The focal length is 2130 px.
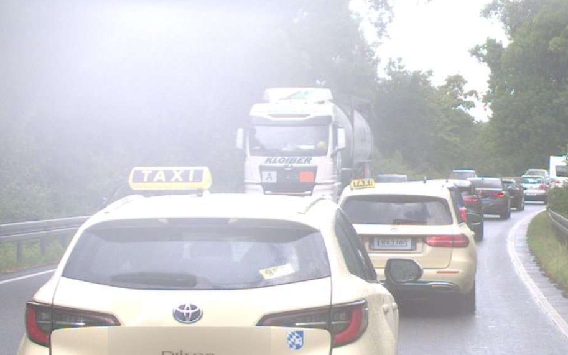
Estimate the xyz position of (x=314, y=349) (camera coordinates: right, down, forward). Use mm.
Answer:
(129, 727, 9078)

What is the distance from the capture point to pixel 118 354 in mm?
9089

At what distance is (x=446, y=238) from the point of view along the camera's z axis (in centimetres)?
2289

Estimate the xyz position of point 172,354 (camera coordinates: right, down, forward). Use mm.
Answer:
(-473, 750, 9095)

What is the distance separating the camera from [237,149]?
79751 mm

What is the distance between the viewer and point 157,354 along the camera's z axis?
29.8 ft

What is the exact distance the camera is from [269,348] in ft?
29.6

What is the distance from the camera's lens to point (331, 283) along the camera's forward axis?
9285 millimetres

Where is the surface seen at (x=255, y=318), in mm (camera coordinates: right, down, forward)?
(-121, 597, 9070)

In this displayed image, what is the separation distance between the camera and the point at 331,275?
30.6 ft

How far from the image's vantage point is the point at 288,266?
995 cm

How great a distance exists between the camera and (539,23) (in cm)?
5400
